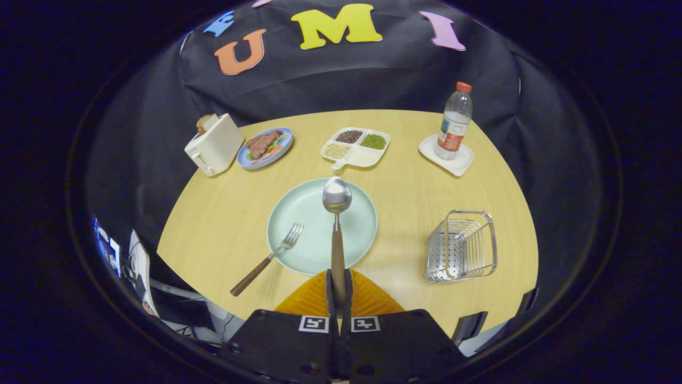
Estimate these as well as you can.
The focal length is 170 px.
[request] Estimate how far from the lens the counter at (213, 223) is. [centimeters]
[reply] 35.7cm
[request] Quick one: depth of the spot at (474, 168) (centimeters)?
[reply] 35.9cm
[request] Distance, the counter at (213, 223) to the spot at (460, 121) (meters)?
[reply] 0.665m
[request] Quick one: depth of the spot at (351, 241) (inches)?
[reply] 11.5in
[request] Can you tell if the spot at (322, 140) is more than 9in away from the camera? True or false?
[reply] True
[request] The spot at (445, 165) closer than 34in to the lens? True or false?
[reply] True
